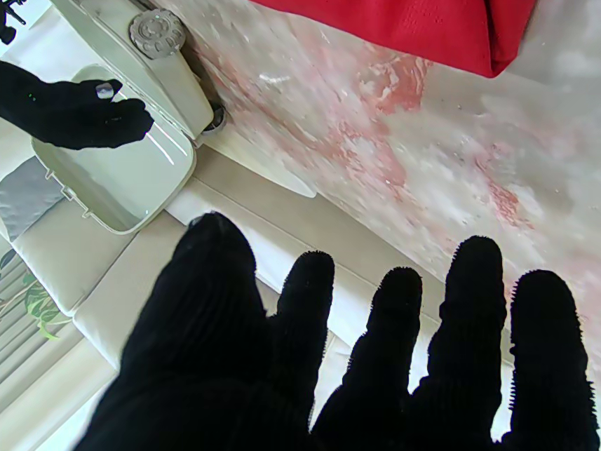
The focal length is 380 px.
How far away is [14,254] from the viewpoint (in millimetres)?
667

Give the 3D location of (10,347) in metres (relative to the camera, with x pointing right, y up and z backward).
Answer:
(-0.430, -0.182, -0.581)

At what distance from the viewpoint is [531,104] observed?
0.581 feet

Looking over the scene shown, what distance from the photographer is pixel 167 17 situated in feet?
1.454

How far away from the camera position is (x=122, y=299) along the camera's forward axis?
0.597 m

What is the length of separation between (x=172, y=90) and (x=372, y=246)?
330 millimetres

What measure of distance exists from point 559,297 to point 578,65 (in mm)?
104

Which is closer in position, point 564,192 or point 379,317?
point 379,317

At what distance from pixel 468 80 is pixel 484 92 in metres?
0.010

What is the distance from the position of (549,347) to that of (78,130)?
1.471 ft

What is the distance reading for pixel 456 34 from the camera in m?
0.152

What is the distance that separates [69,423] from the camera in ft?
1.733

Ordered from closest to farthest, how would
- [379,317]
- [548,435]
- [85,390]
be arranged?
[548,435] < [379,317] < [85,390]

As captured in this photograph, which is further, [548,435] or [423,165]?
[423,165]

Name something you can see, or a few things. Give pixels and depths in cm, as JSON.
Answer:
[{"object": "shirt", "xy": [401, 11], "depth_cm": 15.8}]

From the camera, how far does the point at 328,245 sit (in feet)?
1.836

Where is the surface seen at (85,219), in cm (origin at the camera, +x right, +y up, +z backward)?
(-36.7, 1.0, -67.9)

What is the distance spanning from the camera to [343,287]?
529mm
